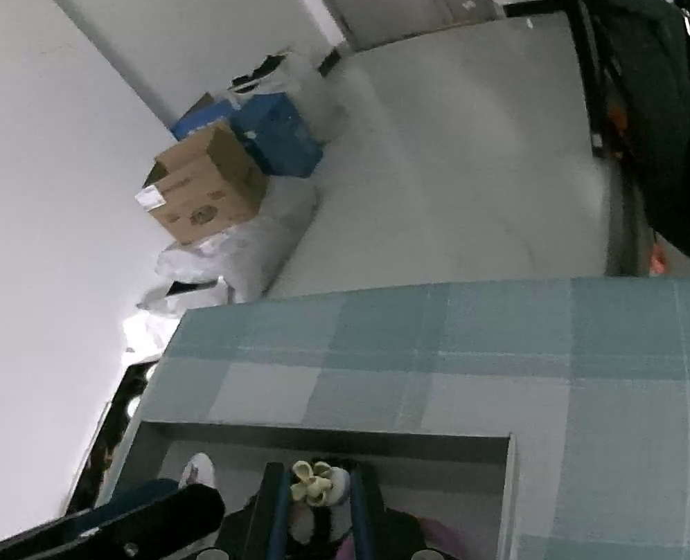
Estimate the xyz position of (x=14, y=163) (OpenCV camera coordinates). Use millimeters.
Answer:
(-769, -329, 778)

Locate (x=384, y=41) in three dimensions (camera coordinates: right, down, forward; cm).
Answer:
(23.4, -136.1, 213.8)

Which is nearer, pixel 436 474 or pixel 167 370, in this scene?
pixel 436 474

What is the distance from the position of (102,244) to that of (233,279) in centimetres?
37.1

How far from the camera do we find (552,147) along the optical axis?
96.7 cm

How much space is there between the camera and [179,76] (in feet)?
4.165

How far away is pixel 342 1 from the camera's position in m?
2.004

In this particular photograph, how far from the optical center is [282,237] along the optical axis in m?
1.080

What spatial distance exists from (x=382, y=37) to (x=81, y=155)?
5.884 ft

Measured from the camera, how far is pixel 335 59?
221.4 cm

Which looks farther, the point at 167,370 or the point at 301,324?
the point at 167,370

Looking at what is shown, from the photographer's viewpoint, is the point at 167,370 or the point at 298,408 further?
the point at 167,370

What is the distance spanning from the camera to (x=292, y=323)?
11.34 inches

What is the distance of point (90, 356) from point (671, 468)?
3.669 ft

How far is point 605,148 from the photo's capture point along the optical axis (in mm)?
814

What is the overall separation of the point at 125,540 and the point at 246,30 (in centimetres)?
191.0

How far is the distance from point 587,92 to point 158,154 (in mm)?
1122

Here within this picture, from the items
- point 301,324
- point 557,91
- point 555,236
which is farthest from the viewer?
point 557,91

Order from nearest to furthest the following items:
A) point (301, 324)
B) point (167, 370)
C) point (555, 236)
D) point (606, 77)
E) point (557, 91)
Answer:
point (301, 324), point (167, 370), point (555, 236), point (606, 77), point (557, 91)

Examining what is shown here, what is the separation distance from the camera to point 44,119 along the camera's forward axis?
0.842 meters

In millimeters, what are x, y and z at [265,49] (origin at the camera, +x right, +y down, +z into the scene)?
(-325, -1039, 1679)

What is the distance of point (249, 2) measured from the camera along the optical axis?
1.605 metres

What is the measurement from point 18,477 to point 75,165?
31.05 inches
